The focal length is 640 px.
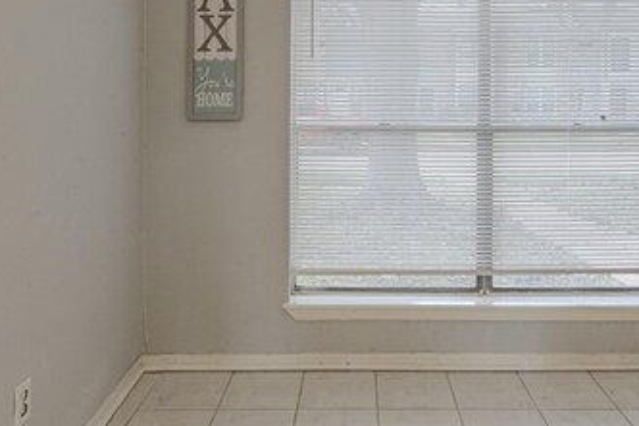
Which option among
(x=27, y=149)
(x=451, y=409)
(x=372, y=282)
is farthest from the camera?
(x=372, y=282)

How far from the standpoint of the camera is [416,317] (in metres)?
2.90

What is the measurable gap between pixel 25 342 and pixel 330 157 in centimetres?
139

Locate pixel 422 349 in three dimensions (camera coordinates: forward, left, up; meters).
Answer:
(2.92, -0.47, -0.61)

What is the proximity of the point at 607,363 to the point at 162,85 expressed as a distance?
2.33 metres

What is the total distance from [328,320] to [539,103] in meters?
1.36

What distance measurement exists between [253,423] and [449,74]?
1634mm

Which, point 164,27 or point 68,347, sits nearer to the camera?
point 68,347

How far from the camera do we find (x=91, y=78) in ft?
7.87

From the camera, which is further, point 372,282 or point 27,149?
point 372,282

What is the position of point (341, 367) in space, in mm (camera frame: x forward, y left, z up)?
(2956, -112, -676)

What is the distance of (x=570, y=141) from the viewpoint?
278 cm

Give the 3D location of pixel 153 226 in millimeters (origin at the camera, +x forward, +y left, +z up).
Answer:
(3000, 715, -48)

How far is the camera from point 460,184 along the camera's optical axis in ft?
9.42

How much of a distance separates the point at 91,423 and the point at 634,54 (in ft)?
8.65

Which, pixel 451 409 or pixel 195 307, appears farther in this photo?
pixel 195 307

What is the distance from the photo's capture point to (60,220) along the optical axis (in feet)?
7.26

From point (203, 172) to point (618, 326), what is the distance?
6.51 ft

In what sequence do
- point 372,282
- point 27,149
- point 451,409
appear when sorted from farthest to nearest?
point 372,282 → point 451,409 → point 27,149

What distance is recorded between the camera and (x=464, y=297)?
2922 millimetres

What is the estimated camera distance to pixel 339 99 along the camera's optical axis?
9.44 ft

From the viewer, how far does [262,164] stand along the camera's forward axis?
2.91m

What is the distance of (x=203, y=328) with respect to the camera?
303 cm
